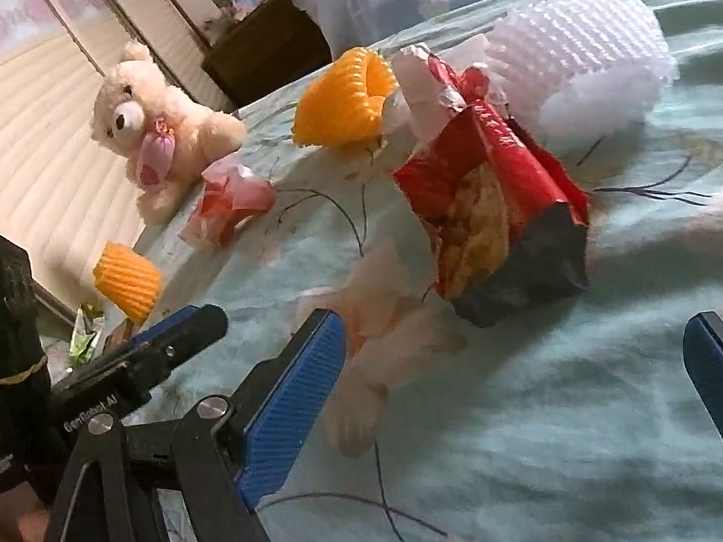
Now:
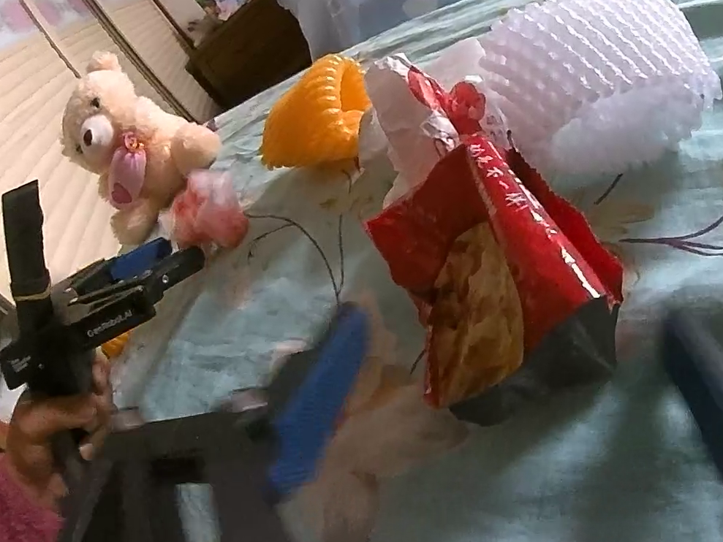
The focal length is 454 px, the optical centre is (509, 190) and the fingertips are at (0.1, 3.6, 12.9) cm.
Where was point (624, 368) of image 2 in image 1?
[594, 286]
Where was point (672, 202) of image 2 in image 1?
[637, 162]
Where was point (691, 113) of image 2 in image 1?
[651, 90]
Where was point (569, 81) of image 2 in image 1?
[553, 63]
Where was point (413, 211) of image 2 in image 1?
[429, 158]
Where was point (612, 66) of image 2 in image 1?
[586, 51]
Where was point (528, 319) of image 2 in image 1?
[512, 225]
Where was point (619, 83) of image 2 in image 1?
[591, 64]
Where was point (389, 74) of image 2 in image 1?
[412, 59]
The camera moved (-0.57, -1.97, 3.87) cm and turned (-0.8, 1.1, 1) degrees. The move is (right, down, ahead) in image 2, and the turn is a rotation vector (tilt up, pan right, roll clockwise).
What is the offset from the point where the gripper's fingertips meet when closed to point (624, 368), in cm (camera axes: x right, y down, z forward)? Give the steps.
In image 1: (594, 286)
Lens distortion: too large to triangulate
Depth: about 12.0 cm
Right of the camera: about 3.3 cm
Down from the camera: about 5.1 cm
From the fingertips = (right, down, depth) - fingertips = (3.3, 5.1, 12.0) - (0.1, 3.6, 12.9) = (3.2, 1.5, -0.9) cm
Would the fingertips close on that exact spot? maybe
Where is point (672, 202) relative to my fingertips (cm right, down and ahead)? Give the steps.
In image 1: (637, 162)
Lens distortion: small
Corrected for the turn = (637, 162) rotated by (0.8, -1.1, -1) degrees = (627, 154)
Disparity in y = 154 - 202 = -48 px
Pixels from centre = 154 - 190 = -36 px
Depth = (focal length * move down - pixels from centre * move ahead) / disparity = (454 * (-1.97) - (-36) * 3.87) / (-48) = (-894.38 - (-139.32)) / (-48) = -755.06 / (-48) = 15.7 cm
Right of the camera: about 5.9 cm
Down from the camera: about 0.4 cm
From the fingertips = (right, down, depth) - fingertips = (5.9, 0.4, 15.7) - (0.1, 3.6, 12.9) = (5.8, -3.2, 2.8) cm
Would the fingertips close on that exact spot? no
